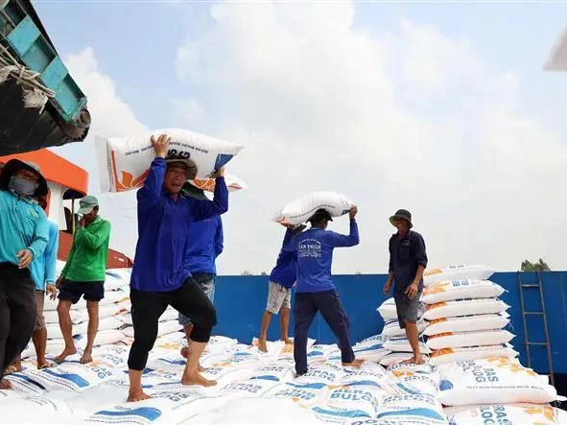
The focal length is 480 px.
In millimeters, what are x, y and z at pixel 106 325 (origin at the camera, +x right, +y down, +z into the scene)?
(-1757, 1126, 4723)

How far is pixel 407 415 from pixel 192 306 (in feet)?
4.11

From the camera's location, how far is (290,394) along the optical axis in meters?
2.75

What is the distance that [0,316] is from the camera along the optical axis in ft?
8.32

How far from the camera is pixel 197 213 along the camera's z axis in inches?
112

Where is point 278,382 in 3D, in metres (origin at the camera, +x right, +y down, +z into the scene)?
(-0.03, 1.09, 3.06)

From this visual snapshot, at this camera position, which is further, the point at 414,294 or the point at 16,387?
the point at 414,294

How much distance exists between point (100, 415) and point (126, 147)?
1388 millimetres

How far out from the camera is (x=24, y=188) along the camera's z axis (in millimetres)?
2805

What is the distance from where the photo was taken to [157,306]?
2.58m

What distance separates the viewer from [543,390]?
2653 mm

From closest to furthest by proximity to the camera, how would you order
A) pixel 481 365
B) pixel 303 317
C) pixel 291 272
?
pixel 481 365, pixel 303 317, pixel 291 272

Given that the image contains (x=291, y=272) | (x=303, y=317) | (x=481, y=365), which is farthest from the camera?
(x=291, y=272)

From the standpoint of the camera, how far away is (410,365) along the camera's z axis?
4128mm

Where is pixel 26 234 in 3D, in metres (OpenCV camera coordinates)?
(-1.51, 0.13, 2.78)

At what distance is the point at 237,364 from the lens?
387cm

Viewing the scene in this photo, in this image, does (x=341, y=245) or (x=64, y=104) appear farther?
(x=341, y=245)

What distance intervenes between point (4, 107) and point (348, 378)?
2910mm

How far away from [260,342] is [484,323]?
2198 mm

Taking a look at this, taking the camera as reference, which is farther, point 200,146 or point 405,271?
point 405,271

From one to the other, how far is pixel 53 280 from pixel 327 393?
222 centimetres

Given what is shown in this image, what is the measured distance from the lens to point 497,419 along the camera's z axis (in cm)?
243

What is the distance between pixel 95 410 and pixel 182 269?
829mm
